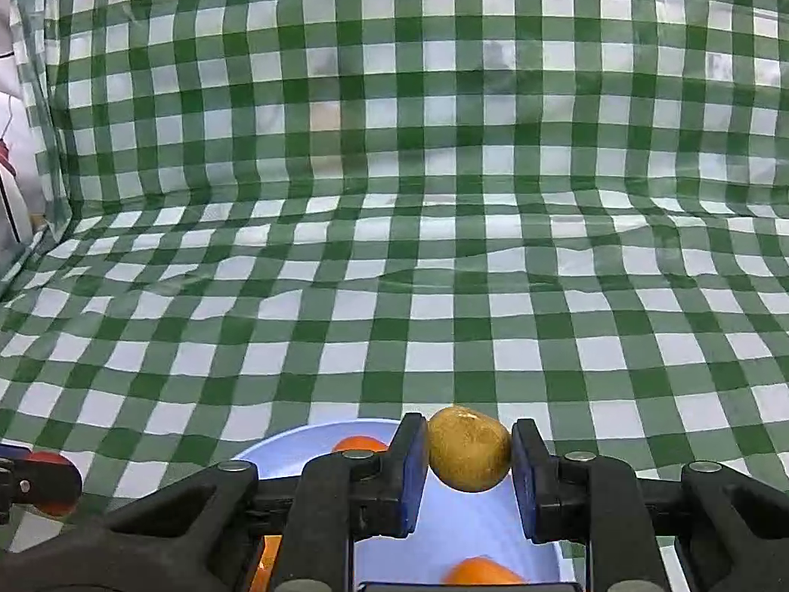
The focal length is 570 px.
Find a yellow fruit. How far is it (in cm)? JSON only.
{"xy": [468, 444], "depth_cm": 12.4}
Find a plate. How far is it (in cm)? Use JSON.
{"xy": [460, 525], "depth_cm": 28.4}
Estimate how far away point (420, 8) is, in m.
0.521
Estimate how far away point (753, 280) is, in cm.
47.7
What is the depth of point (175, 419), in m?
0.347
